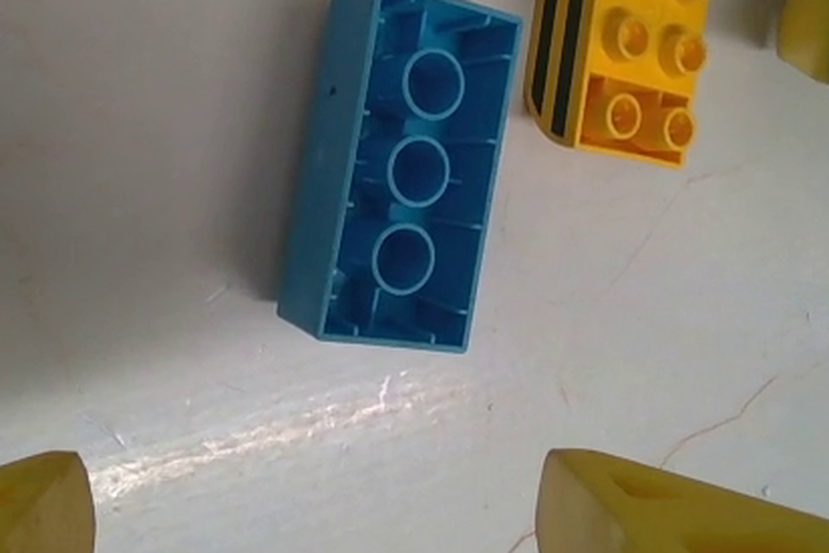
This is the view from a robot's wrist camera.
In the image, the sideways direction toward the blue brick seen at <413, 87> for the gripper is right.
best vertical move in the frame to get away from the blue brick seen at <413, 87>: down
